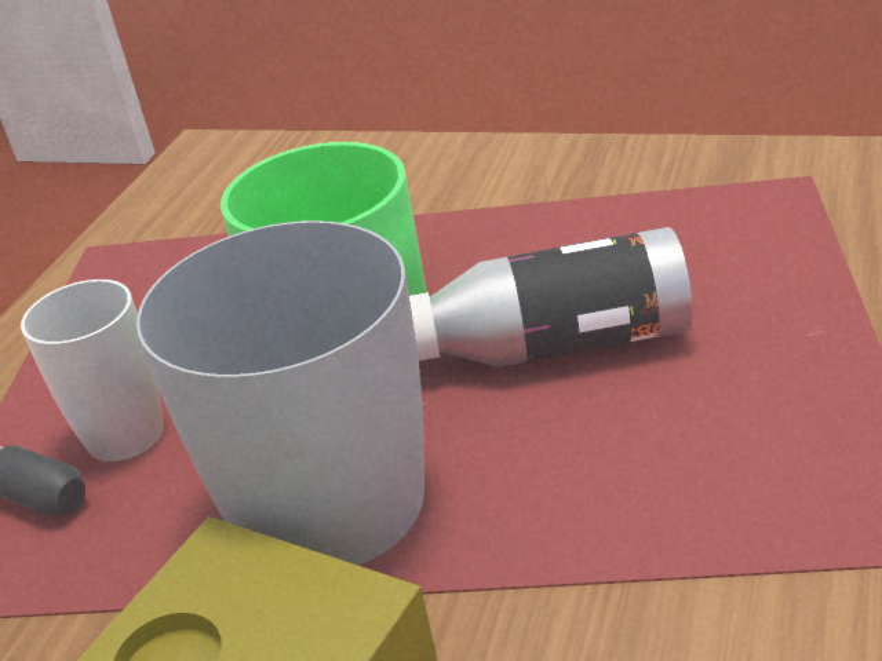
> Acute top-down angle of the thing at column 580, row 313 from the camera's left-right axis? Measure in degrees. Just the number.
7
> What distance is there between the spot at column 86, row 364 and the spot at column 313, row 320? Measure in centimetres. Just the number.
9.7
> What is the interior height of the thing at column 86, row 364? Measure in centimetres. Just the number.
6.3
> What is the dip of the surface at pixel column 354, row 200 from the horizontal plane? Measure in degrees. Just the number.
90
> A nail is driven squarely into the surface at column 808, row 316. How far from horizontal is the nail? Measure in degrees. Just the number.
90
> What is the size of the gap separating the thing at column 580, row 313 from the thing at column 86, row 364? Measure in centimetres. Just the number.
11.4
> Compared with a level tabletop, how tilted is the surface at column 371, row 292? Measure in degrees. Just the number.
87
